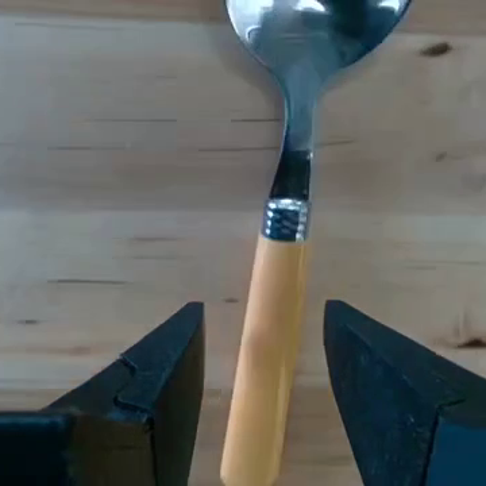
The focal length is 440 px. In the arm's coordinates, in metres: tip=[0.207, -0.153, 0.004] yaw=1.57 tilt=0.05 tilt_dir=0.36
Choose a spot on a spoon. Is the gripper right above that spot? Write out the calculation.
Spoon: pixel (286, 203)
Going straight down, the gripper lands at: (267, 296)
Offset right in the picture ≈ 0.004 m
Offset up in the picture ≈ 0.026 m
Picture right, in the arm's axes = (cos(yaw), sin(yaw)) = (cos(1.57), sin(1.57)) = (0.001, 1.000)
Picture up, in the arm's axes = (-sin(yaw), cos(yaw)) = (-1.000, 0.001)
Move = offset right · picture right + offset up · picture up = 0.004 · (0.001, 1.000) + 0.026 · (-1.000, 0.001) = (-0.026, 0.004) m
Goal = tip + move = (0.207, -0.153) + (-0.026, 0.004) = (0.181, -0.149) m
Distance to move = √((-0.026)² + 0.004²) = 0.026 m
Lined up (within 0.02 m)? 0.026 ≥ 0.02, so no
